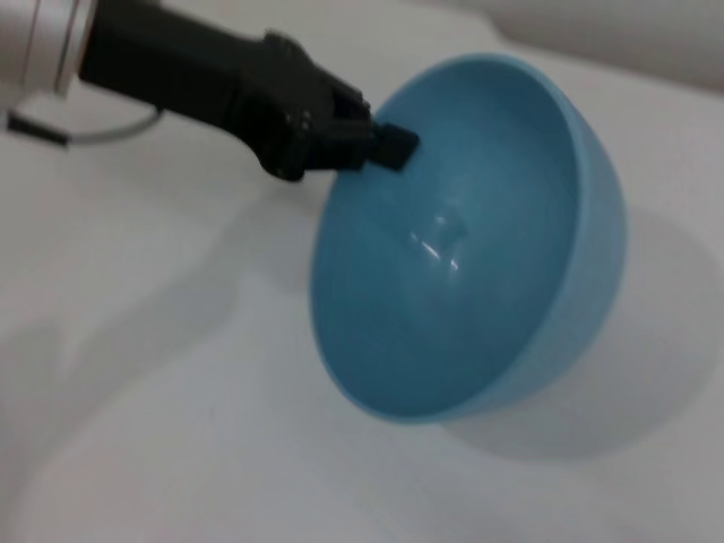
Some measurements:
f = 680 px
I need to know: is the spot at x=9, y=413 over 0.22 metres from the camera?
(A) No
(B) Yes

B

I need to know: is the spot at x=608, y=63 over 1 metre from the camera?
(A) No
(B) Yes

A

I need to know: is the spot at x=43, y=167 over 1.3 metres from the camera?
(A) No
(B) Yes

A

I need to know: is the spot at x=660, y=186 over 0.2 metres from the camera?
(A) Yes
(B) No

A

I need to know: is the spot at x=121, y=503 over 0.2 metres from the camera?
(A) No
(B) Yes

B

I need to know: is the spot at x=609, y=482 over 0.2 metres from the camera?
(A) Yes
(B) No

A

